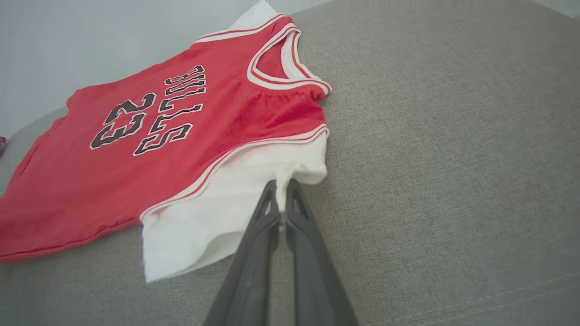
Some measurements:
Can you tell how far the point at column 457, row 70 is from the camera in centimetres?

20.0 cm

Compare the depth of the point at column 215, row 19 and the point at column 369, row 251; which is closer to the camera?

the point at column 369, row 251

Tell me how far it is between the point at column 68, row 269 and the point at column 191, row 30. [centimetres]

56.9 cm

Estimate the distance that separates the point at column 369, row 251 and the point at column 457, row 70. [centimetres]

18.8 cm

Which of these is closer to the viewer: the point at column 191, row 30 or the point at column 68, row 269?

the point at column 68, row 269

